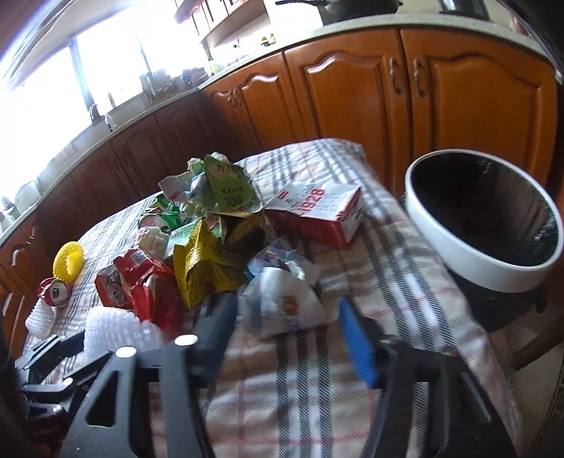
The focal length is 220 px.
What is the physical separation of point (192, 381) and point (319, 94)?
0.83 meters

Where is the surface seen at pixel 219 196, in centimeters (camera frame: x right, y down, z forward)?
(-5.7, -3.9, 17.8)

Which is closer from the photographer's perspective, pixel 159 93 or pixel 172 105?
pixel 172 105

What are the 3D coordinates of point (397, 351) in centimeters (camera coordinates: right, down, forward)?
(4.1, 4.0, 6.5)

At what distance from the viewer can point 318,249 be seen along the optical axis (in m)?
0.18

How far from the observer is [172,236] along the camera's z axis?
0.21 m

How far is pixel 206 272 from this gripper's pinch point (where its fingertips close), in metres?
0.07

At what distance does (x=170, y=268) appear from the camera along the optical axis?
0.554 feet

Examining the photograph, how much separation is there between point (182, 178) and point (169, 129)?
1385 mm

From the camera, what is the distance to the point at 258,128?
102.4 centimetres

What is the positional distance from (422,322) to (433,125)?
59.4 cm

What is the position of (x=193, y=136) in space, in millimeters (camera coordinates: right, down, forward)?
(-651, -737, 1291)

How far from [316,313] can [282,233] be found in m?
0.11

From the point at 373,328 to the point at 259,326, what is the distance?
0.06 metres

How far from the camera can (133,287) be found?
5.27 inches

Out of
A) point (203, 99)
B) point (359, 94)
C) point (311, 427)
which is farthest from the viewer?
point (203, 99)

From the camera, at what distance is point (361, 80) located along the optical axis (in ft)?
1.63

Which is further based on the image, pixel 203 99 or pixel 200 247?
pixel 203 99

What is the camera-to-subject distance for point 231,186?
0.19m

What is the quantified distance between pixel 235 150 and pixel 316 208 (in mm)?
1369

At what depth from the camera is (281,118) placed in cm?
86.1

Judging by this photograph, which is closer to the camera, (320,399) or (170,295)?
(320,399)

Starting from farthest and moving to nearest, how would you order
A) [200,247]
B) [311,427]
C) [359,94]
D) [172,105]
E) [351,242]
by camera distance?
1. [172,105]
2. [359,94]
3. [351,242]
4. [200,247]
5. [311,427]

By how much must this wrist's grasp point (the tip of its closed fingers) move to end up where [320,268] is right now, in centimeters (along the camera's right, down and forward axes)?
(2.6, -1.5, 4.0)

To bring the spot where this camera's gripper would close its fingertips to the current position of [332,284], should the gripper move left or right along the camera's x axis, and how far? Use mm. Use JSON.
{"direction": "right", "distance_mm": 33}

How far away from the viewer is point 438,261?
0.440 ft

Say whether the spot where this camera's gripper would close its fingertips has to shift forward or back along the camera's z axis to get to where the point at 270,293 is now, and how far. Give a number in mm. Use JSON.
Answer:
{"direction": "back", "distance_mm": 26}
